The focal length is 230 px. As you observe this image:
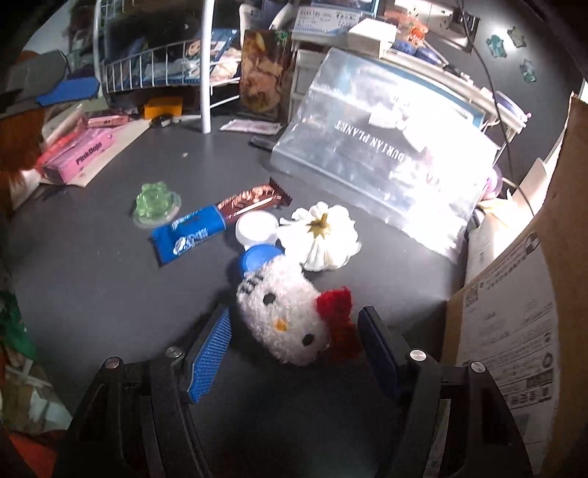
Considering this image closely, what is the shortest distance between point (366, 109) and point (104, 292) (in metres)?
0.29

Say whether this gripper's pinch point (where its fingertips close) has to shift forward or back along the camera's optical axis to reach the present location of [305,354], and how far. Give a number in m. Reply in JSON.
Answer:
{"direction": "back", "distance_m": 0.028}

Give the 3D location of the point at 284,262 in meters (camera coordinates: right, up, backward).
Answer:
(-0.005, -0.006, -0.118)

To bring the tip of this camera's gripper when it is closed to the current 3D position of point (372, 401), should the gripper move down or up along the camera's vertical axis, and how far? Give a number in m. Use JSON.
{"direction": "down", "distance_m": 0.052}

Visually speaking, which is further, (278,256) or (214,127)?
(214,127)

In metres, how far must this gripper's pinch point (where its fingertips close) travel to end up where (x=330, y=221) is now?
0.07

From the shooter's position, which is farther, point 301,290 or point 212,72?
point 212,72

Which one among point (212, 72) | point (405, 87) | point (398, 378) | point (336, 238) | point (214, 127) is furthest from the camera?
point (214, 127)

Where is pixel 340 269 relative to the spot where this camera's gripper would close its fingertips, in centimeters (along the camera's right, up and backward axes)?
(3.3, 2.3, -3.2)

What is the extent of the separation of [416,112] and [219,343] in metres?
0.27

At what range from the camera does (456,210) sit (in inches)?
7.73

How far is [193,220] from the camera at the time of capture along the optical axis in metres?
0.15

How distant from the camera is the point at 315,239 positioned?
0.15 m

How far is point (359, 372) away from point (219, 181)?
200 mm

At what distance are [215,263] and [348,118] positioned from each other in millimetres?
192

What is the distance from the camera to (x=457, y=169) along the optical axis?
186 millimetres

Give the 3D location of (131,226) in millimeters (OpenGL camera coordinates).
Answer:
(-141, 21, -159)

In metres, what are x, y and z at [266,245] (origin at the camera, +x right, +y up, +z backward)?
(-0.017, 0.004, -0.147)

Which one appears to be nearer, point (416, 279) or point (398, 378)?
point (398, 378)

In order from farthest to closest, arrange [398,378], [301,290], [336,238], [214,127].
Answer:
[214,127] → [336,238] → [301,290] → [398,378]

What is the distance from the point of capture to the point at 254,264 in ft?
0.45

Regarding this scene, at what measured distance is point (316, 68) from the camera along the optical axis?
229 mm

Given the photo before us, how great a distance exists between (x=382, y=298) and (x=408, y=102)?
0.21 meters

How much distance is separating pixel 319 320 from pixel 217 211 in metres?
0.11

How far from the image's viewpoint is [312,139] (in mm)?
214

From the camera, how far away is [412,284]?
0.16m

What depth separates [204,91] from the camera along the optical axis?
22.2cm
